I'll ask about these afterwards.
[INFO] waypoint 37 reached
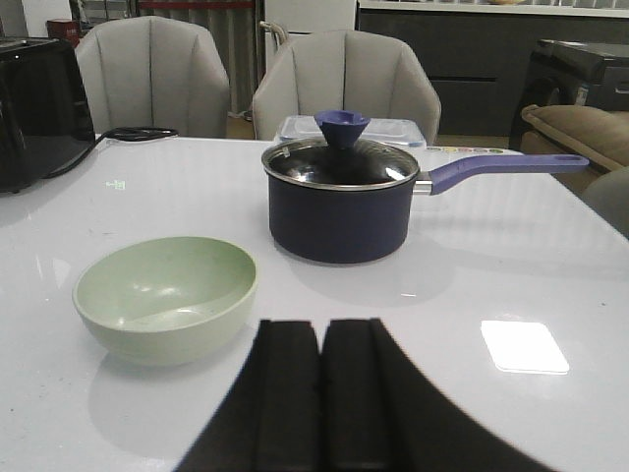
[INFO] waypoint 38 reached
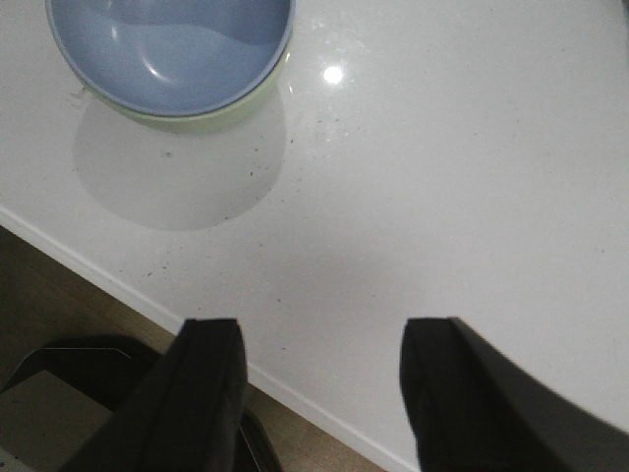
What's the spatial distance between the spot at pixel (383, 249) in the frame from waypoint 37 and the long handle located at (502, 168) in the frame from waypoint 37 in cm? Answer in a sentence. The distance from the spot at pixel (383, 249) in the frame from waypoint 37 to the long handle located at (502, 168) in the frame from waypoint 37 is 15.3 cm.
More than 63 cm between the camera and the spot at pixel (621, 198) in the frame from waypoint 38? nope
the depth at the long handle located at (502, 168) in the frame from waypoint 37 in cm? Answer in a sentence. Seen from the camera, the long handle located at (502, 168) in the frame from waypoint 37 lies at a depth of 51.7 cm.
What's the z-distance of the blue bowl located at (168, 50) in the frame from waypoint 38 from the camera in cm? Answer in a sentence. Along the camera's viewing axis, the blue bowl located at (168, 50) in the frame from waypoint 38 is 32.7 cm out.
